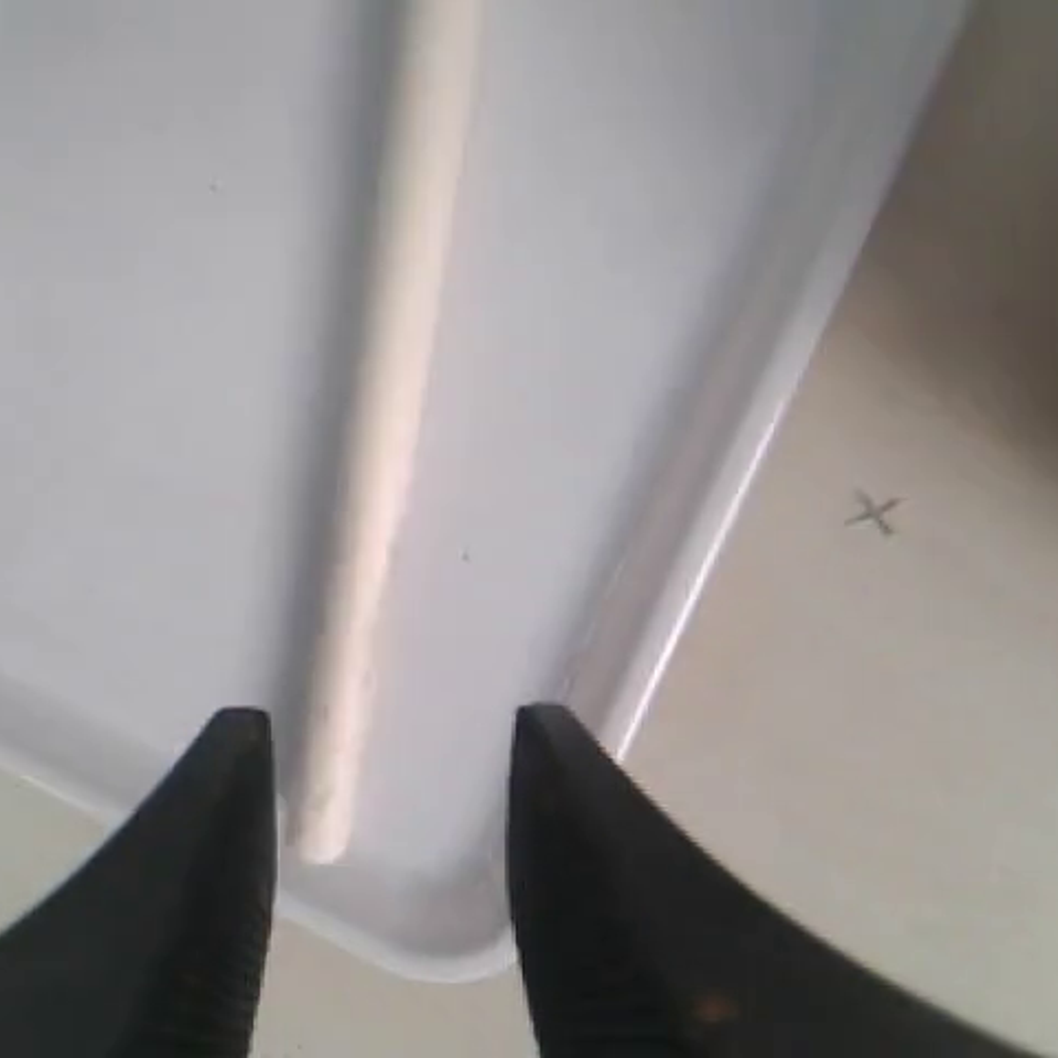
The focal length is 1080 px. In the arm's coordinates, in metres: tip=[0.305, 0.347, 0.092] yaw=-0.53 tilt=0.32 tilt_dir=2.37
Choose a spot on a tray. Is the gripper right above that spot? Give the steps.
Tray: pixel (93, 369)
Where the gripper would land: (544, 517)
Error right in the picture ≈ -0.101 m
Error up in the picture ≈ 0.022 m
Picture right, in the arm's axes = (cos(yaw), sin(yaw)) = (cos(-0.53), sin(-0.53)) = (0.863, -0.506)
Picture up, in the arm's axes = (-sin(yaw), cos(yaw)) = (0.506, 0.863)
Move = error right × picture right + error up × picture up = -0.101 × (0.863, -0.506) + 0.022 × (0.506, 0.863) = (-0.076, 0.070) m
New position = tip + move = (0.305, 0.347) + (-0.076, 0.070) = (0.229, 0.417) m
Distance to move = √((-0.076)² + 0.070²) = 0.103 m
Lined up (within 0.02 m)? 0.103 ≥ 0.02, so no
